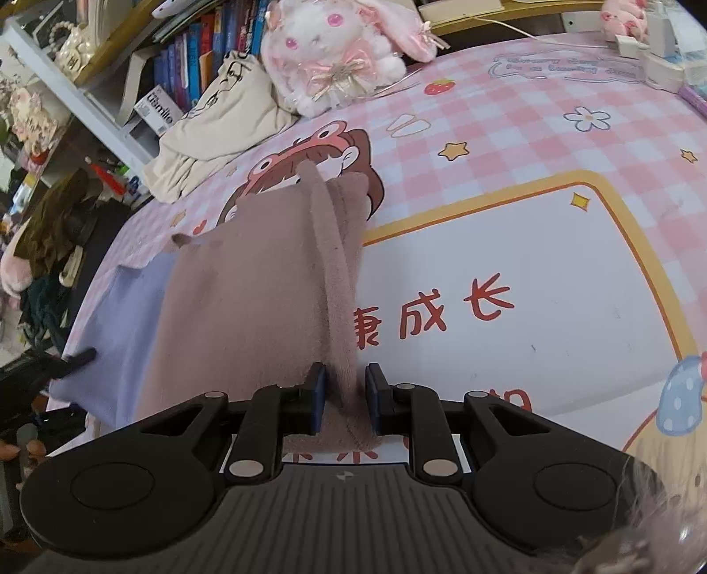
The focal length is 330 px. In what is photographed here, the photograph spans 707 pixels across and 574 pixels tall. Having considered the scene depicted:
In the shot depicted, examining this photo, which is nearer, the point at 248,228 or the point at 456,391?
the point at 456,391

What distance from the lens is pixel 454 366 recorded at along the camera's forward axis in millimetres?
151

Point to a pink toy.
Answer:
(623,20)

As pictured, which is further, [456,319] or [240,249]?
[240,249]

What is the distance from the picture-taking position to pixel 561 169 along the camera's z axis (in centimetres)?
17.5

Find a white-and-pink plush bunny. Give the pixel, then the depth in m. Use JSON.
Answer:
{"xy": [336, 49], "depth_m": 0.311}

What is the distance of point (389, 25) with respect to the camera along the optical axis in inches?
11.57

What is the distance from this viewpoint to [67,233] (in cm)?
57.2

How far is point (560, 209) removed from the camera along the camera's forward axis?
0.534 feet

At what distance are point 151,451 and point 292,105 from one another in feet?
1.481

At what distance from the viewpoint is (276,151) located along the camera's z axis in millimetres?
397

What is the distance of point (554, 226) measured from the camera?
0.159m

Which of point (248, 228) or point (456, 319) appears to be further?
point (248, 228)

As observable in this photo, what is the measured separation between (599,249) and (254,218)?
0.247m

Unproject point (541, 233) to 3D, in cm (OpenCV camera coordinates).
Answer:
(11.4, -3.5, 16.2)

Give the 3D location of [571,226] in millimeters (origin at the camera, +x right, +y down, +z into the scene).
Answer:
(132, -39, 154)

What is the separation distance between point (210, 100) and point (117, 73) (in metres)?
0.307

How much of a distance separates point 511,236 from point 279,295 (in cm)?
13.9

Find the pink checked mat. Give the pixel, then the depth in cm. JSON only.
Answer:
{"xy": [508, 115], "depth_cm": 22.8}

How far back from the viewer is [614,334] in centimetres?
11.5

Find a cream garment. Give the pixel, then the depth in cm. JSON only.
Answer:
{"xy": [221, 128], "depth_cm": 45.6}
